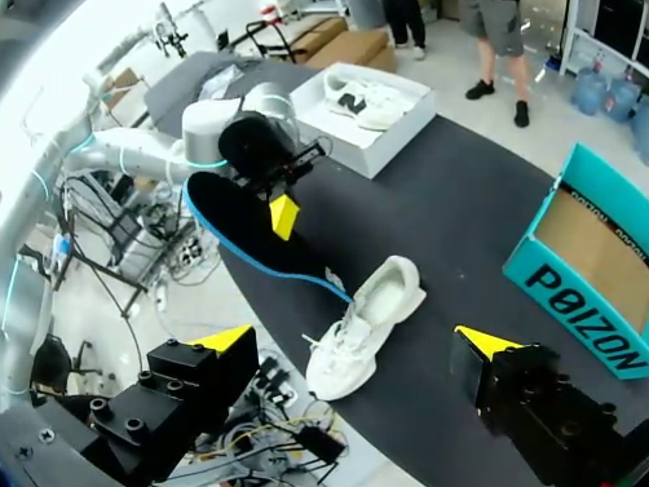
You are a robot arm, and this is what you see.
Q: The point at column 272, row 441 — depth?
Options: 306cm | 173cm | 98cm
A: 98cm
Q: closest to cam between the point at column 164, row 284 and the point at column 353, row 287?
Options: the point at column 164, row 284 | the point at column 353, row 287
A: the point at column 353, row 287
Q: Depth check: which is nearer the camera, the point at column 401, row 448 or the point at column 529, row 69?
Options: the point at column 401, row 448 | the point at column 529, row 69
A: the point at column 401, row 448
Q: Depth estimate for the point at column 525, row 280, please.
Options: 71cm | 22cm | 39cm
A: 39cm
